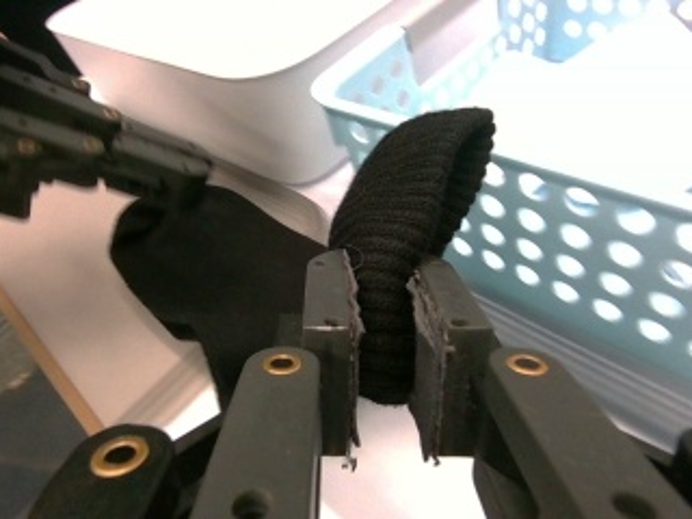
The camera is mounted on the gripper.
Measured from the camera, the ribbed cuff located at x=418, y=163 is 4.3 inches away.
Looking at the point at x=251, y=388 and the point at x=483, y=299, the one further back is the point at x=483, y=299.
From the lens, the point at x=641, y=323 is about 6.3 inches away.
Between the point at x=468, y=312 and the point at x=312, y=130, the nearer to the camera turns out to be the point at x=468, y=312.
From the viewpoint of this photo, the point at x=197, y=344 is 8.7 inches away.
Judging by eye, the point at x=623, y=130 is 9.3 inches from the camera.
distance from the ribbed cuff located at x=418, y=163 to the point at x=483, y=299 is roughly 4.5 inches
As the crow flies, the point at x=197, y=344 to the point at x=468, y=312 is 6.7 inches.
